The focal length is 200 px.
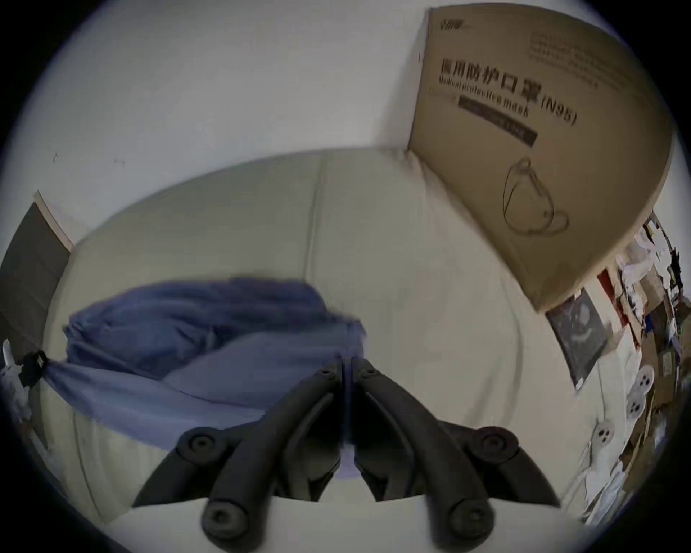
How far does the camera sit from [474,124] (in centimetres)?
28.1

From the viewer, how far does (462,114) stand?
0.299m

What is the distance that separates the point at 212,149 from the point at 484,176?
26.24 inches

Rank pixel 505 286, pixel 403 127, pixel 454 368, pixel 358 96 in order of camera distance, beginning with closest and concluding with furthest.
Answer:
pixel 454 368
pixel 505 286
pixel 358 96
pixel 403 127

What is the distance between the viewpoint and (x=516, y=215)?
0.262m

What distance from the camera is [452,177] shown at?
1.328ft

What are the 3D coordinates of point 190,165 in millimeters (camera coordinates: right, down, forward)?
(-446, -322, 422)

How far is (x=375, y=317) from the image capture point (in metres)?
0.231

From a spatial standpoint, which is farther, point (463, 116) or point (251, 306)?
point (463, 116)

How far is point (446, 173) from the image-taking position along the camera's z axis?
419 mm

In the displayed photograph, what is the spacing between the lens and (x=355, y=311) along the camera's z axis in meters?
0.234

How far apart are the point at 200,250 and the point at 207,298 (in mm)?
105

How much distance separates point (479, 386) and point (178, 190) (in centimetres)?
73.9

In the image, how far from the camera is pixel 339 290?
0.816 feet

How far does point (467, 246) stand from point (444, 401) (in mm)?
248

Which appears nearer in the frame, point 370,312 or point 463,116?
point 370,312

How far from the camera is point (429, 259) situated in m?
0.284

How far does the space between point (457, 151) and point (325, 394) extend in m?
0.508

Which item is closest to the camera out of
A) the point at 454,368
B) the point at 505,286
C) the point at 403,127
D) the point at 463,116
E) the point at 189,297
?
the point at 454,368

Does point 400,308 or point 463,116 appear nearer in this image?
point 400,308

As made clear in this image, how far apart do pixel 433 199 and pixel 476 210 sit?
0.316 ft

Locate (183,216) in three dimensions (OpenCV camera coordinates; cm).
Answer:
(-34.3, -12.8, 33.3)

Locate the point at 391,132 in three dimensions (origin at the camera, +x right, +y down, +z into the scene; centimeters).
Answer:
(13.9, -43.7, 51.2)
